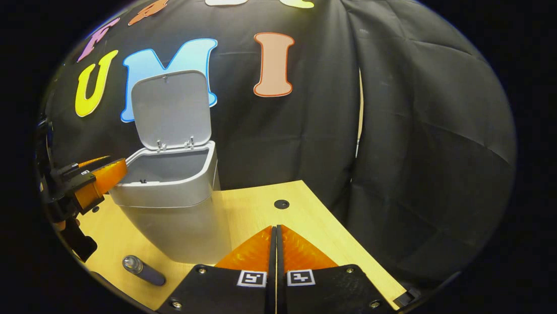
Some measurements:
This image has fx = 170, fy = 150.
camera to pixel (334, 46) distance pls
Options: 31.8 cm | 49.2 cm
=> 49.2 cm
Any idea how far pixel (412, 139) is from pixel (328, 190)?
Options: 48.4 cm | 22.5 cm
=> 48.4 cm
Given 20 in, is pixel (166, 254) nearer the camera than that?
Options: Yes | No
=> Yes
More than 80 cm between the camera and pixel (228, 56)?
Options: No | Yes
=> No
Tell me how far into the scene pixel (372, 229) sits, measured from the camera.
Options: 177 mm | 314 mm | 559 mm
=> 559 mm
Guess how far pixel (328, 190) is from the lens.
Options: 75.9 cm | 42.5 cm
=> 75.9 cm
